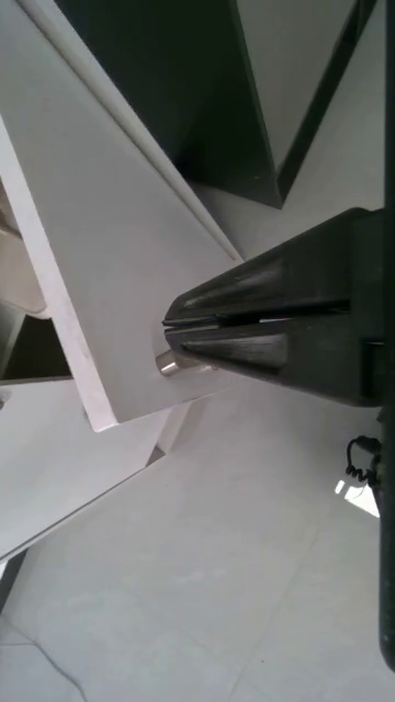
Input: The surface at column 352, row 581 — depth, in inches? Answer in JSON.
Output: {"answer_in": 33.9}
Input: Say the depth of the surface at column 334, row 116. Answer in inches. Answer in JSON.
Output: {"answer_in": 34.1}
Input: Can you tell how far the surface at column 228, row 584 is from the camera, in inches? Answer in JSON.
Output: {"answer_in": 37.3}
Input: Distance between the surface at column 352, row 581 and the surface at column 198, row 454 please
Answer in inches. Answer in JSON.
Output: {"answer_in": 19.0}
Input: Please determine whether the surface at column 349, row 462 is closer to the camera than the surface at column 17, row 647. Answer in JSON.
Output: {"answer": true}
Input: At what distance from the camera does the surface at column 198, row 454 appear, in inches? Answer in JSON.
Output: {"answer_in": 38.2}
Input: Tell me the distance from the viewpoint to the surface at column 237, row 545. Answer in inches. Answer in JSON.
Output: {"answer_in": 36.9}
